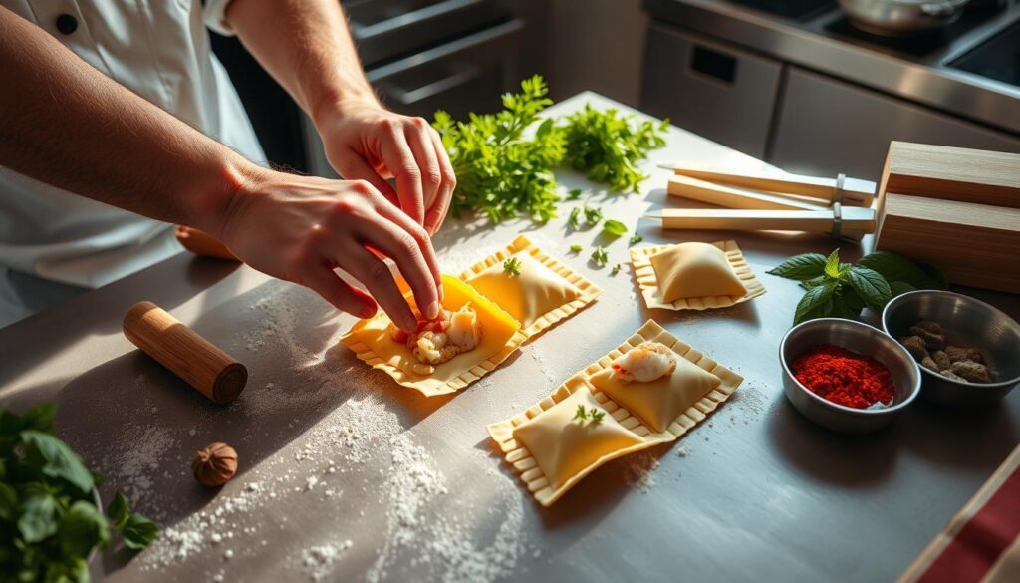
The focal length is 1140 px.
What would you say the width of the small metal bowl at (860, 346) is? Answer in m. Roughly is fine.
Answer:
Looks like 0.10 metres.
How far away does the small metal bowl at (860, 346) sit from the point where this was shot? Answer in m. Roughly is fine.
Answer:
Roughly 0.79 metres from the viewpoint.
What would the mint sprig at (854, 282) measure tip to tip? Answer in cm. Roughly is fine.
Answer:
It's about 13 centimetres long.
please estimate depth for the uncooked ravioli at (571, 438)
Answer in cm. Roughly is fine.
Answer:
73 centimetres.
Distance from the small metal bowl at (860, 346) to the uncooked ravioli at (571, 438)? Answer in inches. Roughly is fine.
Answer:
9 inches or so.
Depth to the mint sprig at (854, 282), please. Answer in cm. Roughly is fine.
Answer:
82 centimetres from the camera.
